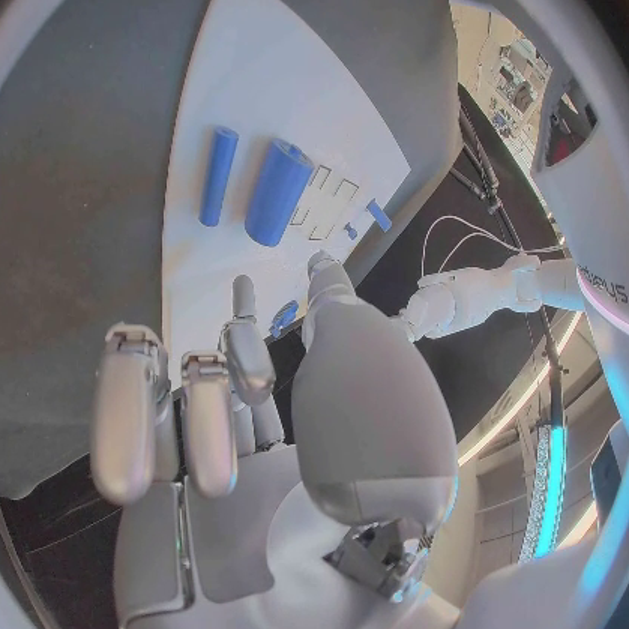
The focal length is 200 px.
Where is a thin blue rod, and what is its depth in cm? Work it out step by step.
Pixel: (216, 174)
Opposite edges: (205, 224), (228, 129)
Size in the image = sqrt((228 - 205)^2 + (224 - 129)^2) = 98 px
True size ≈ 4.9 cm
Depth = focal length * true size / size in the image = 200 * 4.9 / 98 = 10.0 cm
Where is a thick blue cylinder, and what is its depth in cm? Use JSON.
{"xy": [276, 192], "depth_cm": 12.5}
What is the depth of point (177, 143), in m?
0.080
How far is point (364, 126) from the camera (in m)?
0.150
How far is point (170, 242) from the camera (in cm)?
12.3
